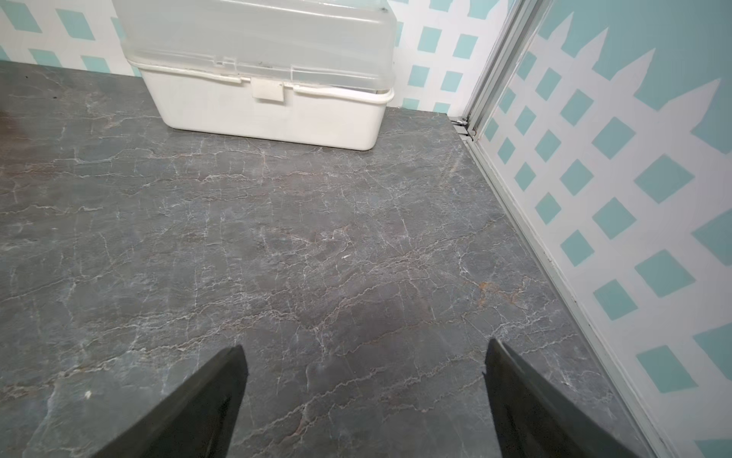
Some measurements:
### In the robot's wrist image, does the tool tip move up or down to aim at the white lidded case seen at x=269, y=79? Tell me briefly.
Move up in the image.

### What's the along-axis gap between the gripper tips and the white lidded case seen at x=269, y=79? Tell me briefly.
Close to 0.229 m.

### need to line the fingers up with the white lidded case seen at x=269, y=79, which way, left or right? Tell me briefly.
From what I can see, left.

